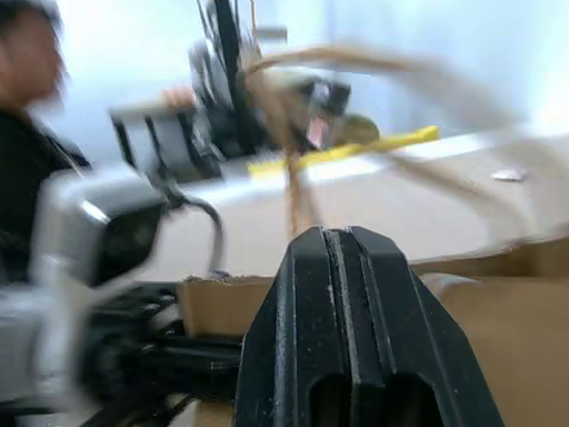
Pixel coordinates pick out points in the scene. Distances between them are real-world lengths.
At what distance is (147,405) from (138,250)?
0.193 feet

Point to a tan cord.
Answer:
[293, 180]

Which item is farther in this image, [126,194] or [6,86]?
[6,86]

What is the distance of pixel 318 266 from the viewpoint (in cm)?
7.3

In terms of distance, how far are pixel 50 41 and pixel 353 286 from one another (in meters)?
1.004

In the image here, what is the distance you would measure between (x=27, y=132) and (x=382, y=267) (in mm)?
976

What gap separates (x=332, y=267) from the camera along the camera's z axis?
2.87 inches

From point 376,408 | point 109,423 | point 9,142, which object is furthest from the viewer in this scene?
point 9,142

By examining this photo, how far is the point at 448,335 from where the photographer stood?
6.4cm

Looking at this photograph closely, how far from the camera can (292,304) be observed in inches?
2.62

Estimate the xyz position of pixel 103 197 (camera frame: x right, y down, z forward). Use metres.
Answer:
(-0.066, -0.006, 0.163)

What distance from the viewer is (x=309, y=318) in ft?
0.211

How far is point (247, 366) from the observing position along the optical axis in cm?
6.2

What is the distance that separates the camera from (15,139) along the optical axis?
853 mm

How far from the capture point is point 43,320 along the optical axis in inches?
6.96

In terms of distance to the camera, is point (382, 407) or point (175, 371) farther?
point (175, 371)

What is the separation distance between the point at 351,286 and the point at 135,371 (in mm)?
128

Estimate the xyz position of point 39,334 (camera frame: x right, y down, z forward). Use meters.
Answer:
(-0.098, 0.048, 0.179)
